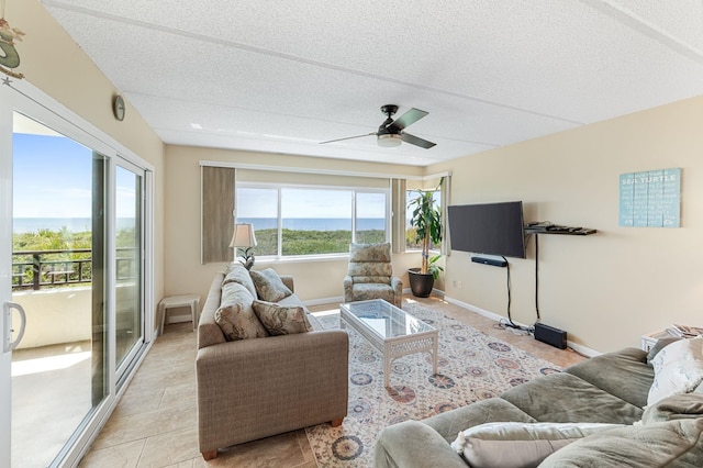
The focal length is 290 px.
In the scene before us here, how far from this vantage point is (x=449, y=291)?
4996mm

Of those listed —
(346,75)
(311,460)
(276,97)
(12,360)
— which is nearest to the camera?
(12,360)

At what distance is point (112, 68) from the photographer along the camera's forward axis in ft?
6.52

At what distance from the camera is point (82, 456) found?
5.62 ft

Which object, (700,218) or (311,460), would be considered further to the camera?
(700,218)

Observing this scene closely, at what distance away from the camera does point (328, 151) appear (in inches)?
169

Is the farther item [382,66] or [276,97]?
[276,97]

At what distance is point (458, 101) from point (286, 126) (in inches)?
71.0

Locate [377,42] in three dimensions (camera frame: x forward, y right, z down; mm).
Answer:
(1666, 151, -1119)

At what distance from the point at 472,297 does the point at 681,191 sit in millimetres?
2664

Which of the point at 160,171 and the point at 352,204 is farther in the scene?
the point at 352,204

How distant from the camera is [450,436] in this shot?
126 cm

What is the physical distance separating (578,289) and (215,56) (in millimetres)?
4030

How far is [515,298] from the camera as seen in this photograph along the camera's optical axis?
385cm

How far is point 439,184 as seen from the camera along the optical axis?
17.0 feet

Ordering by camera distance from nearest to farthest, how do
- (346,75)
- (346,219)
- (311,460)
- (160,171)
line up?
(311,460), (346,75), (160,171), (346,219)

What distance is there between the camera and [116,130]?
226 cm

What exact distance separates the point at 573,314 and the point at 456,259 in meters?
1.88

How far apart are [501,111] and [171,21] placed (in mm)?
2647

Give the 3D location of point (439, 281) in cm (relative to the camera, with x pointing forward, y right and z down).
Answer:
(533, 165, 89)

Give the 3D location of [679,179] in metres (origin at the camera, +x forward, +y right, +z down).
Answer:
(2.40, 2.76, -0.46)

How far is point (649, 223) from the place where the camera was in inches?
101

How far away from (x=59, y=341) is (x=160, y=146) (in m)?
2.84
